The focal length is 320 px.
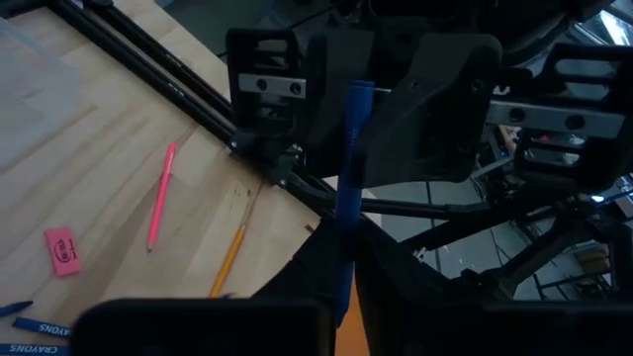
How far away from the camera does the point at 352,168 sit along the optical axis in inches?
3.75

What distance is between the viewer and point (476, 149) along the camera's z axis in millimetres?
135

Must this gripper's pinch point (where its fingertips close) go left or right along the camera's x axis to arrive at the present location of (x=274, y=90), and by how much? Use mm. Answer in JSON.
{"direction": "left", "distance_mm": 34}

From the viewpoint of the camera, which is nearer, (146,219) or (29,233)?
(29,233)

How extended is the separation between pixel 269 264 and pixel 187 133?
9.49 inches

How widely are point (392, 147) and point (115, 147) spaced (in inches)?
16.34

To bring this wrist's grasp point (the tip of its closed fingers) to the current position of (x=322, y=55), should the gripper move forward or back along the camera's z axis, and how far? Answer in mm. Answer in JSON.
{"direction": "forward", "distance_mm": 39}

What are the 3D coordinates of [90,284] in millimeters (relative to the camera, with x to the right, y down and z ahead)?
(-232, 105, 323)

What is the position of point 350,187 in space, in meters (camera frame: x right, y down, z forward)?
(0.010, 0.002, 0.096)

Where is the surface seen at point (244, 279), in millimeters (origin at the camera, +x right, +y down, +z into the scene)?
(-105, 139, 453)

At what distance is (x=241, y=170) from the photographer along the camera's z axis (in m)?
0.547

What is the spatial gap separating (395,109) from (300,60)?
76 mm

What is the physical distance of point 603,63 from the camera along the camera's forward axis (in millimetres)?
125

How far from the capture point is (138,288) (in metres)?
0.352

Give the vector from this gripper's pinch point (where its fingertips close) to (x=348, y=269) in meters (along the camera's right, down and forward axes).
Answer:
(-0.001, 0.007, -0.015)

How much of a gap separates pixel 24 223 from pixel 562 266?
5.596 meters

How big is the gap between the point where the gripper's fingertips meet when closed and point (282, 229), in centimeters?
45.1

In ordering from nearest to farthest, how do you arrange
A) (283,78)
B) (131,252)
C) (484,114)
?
(484,114) → (283,78) → (131,252)

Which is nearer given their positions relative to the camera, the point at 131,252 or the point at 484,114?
the point at 484,114

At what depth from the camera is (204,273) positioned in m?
0.415

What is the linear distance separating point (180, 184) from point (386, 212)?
36.0 cm

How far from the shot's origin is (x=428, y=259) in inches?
112.02

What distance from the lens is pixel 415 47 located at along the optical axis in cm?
15.2

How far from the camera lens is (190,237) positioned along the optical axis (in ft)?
1.392

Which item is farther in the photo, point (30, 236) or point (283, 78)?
point (30, 236)

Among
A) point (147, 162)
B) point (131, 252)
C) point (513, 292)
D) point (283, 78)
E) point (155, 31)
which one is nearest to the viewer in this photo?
point (283, 78)

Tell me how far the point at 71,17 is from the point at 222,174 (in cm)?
29.5
